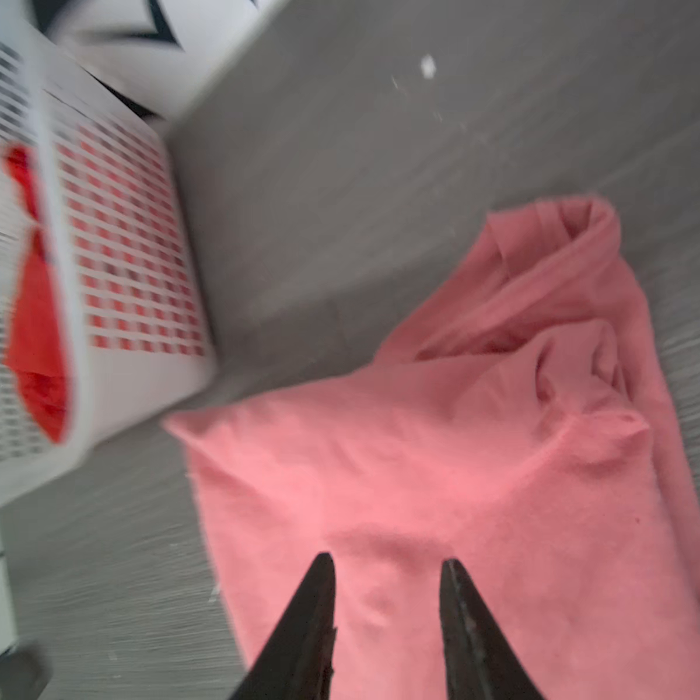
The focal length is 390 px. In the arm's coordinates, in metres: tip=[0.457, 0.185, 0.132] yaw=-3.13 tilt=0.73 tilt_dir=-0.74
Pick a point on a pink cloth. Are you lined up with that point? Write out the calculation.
Pink cloth: pixel (457, 485)
Going straight down, the gripper lands at: (488, 487)
Offset right in the image ≈ -0.012 m
Offset up in the image ≈ 0.000 m
Image right, in the arm's axes = (cos(yaw), sin(yaw)) = (cos(-3.13), sin(-3.13)) = (-1.000, -0.012)
Image up, in the arm's axes = (-sin(yaw), cos(yaw)) = (0.012, -1.000)
Move = offset right * image right + offset up * image up = -0.012 * (-1.000, -0.012) + 0.000 * (0.012, -1.000) = (0.012, 0.000) m
Target = tip + move = (0.457, 0.185) + (0.012, 0.000) = (0.469, 0.185) m
Distance to move = sqrt(0.012^2 + 0.000^2) = 0.012 m
Lined up (within 0.02 m)? 0.012 < 0.02, so yes
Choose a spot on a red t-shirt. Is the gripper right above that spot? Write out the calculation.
Red t-shirt: pixel (32, 315)
Going straight down, the gripper lands at: (488, 487)
Offset right in the image ≈ -0.366 m
Offset up in the image ≈ 0.080 m
Image right, in the arm's axes = (cos(yaw), sin(yaw)) = (cos(-3.13), sin(-3.13)) = (-1.000, -0.012)
Image up, in the arm's axes = (-sin(yaw), cos(yaw)) = (0.012, -1.000)
Move = offset right * image right + offset up * image up = -0.366 * (-1.000, -0.012) + 0.080 * (0.012, -1.000) = (0.367, -0.076) m
Target = tip + move = (0.457, 0.185) + (0.367, -0.076) = (0.824, 0.109) m
Distance to move = sqrt(0.367^2 + (-0.076)^2) = 0.375 m
Lined up (within 0.02 m)? 0.375 >= 0.02, so no
